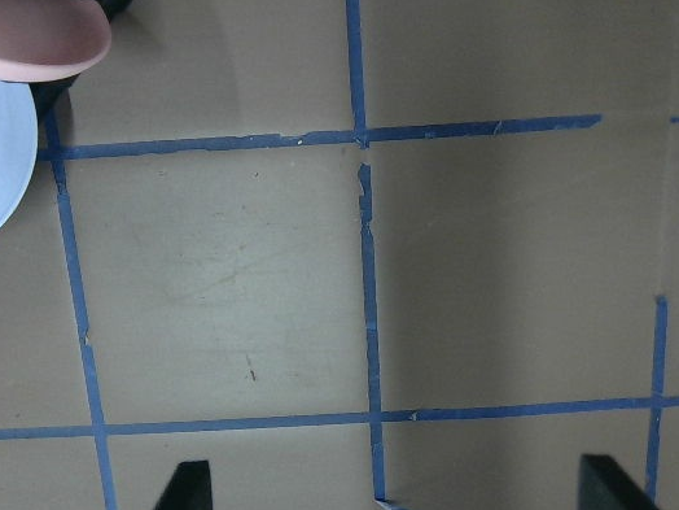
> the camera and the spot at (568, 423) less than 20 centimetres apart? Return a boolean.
false
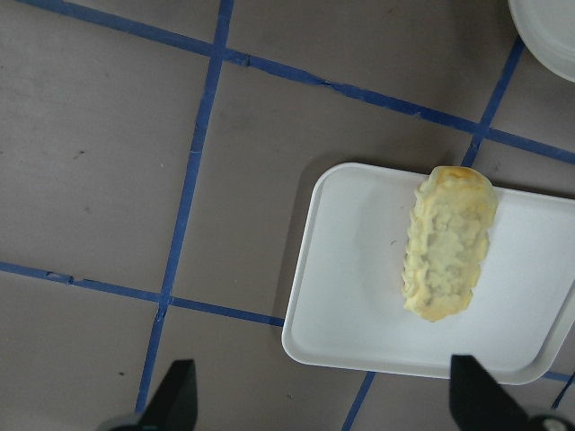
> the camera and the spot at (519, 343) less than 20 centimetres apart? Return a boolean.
false
